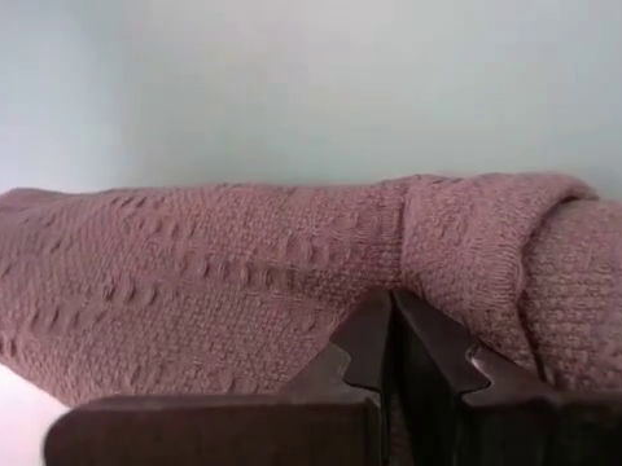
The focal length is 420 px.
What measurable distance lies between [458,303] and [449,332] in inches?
0.59

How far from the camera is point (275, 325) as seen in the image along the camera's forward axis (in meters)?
0.116

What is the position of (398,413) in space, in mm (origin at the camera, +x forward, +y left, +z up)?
(88, -19, -39)

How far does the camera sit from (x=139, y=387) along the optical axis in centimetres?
13.1

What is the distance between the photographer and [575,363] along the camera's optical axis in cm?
7.9

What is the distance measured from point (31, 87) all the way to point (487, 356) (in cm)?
27.0

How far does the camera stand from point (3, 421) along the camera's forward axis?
0.742ft

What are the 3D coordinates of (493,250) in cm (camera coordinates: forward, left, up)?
(8.7, -4.0, -0.4)

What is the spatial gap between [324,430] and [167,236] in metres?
0.110

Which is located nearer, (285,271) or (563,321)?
(563,321)

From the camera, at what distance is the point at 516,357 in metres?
0.083

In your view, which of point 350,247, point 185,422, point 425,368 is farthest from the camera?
point 350,247

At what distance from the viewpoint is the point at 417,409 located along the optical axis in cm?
8.0

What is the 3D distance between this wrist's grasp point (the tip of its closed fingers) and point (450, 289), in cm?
2.0

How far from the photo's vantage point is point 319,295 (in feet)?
0.370

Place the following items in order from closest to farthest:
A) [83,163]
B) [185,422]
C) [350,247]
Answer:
[185,422]
[350,247]
[83,163]

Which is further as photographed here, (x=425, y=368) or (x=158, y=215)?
(x=158, y=215)

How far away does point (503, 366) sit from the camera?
62 mm

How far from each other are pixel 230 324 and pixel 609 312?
3.70 inches

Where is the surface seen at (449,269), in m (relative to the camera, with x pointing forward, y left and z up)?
(0.093, -0.032, -0.008)

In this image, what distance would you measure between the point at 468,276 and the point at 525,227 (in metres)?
0.016

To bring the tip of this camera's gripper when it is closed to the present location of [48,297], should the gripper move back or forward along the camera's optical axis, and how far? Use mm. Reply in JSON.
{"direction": "forward", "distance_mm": 35}

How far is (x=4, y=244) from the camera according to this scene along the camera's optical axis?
0.153 meters

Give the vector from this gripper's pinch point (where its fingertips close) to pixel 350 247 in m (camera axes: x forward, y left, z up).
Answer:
(0.002, 0.011, 0.016)

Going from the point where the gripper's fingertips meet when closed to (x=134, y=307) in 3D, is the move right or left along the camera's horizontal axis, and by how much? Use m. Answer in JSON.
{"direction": "left", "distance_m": 0.075}

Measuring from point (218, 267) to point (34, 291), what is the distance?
6.6cm

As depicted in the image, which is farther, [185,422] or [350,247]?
[350,247]
